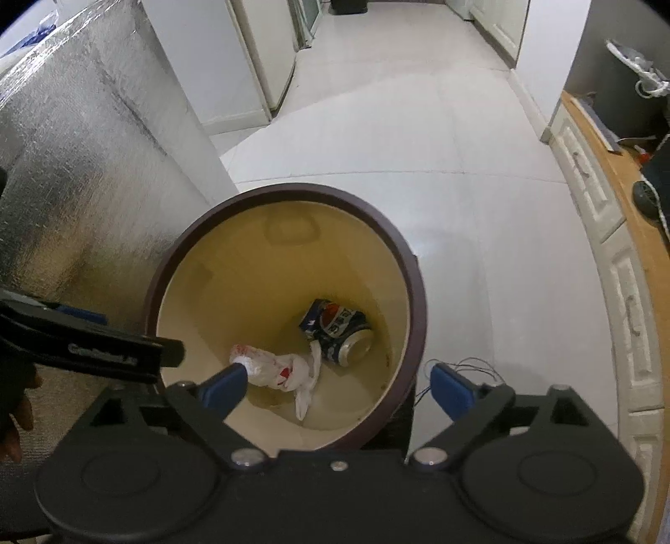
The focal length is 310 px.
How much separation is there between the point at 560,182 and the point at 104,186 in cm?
119.6

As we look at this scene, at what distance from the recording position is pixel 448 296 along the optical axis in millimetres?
745

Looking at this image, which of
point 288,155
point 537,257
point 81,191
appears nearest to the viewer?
point 81,191

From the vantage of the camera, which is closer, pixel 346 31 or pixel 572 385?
pixel 572 385

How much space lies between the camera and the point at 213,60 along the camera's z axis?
77.3cm

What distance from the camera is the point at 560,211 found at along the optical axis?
796mm

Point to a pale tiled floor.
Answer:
(419, 138)

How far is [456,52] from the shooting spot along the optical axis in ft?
3.877

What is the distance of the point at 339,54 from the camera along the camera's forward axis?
1.244m

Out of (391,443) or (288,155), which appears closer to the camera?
(391,443)

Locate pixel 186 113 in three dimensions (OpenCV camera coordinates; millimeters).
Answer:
(-252, -286, 399)

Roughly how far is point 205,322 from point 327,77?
1.291m

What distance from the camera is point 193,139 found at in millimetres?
425

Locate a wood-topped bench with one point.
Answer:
(620, 197)

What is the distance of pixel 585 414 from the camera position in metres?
0.062

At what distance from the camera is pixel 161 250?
1.191ft

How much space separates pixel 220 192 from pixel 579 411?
570mm

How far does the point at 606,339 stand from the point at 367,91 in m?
1.232

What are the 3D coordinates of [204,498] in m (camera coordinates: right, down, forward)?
(-0.024, 0.036, 0.041)
